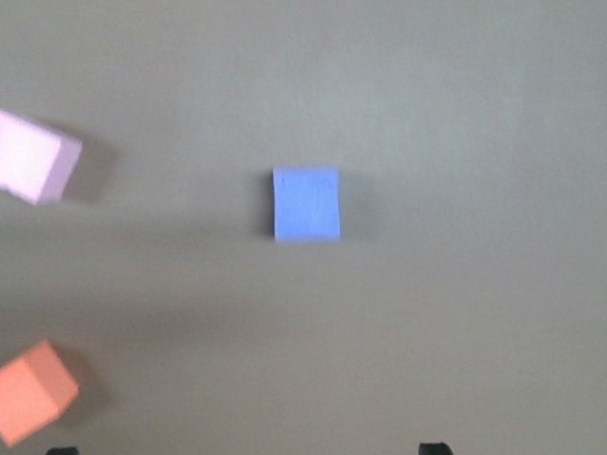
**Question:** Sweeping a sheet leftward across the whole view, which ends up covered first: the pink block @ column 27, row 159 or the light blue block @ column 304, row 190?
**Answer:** the light blue block

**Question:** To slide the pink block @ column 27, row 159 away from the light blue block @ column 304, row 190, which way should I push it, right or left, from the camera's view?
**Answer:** left

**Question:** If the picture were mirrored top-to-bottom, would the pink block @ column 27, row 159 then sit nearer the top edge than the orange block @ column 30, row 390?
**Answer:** no

